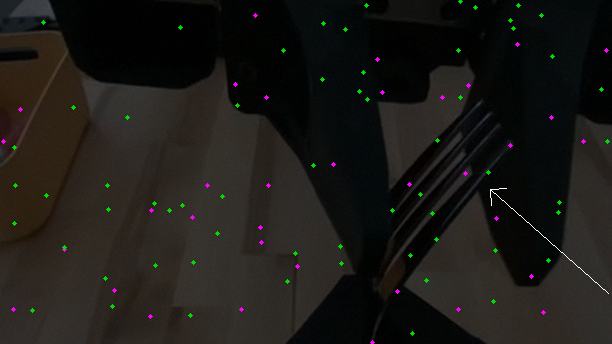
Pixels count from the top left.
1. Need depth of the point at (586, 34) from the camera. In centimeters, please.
10.1 centimetres
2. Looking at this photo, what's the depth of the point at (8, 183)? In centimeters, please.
35.7 centimetres
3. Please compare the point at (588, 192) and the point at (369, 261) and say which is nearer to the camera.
The point at (369, 261)
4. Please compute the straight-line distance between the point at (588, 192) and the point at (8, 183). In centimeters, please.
44.5 centimetres
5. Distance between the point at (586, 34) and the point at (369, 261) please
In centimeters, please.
6.7 centimetres
